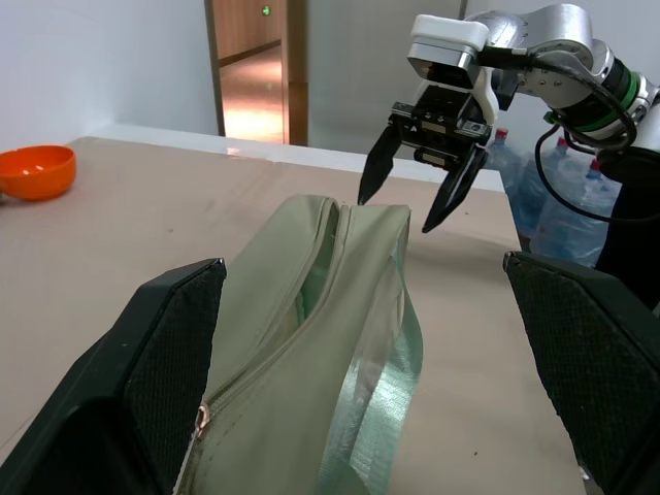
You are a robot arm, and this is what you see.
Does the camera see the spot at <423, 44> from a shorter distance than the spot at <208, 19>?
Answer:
Yes.
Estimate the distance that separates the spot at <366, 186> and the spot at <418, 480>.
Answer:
226 millimeters.
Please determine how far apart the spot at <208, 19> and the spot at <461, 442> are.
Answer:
1102 millimeters.
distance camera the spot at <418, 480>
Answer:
260 millimeters.
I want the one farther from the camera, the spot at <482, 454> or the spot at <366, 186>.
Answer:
The spot at <366, 186>.
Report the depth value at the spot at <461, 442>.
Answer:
283 millimeters.
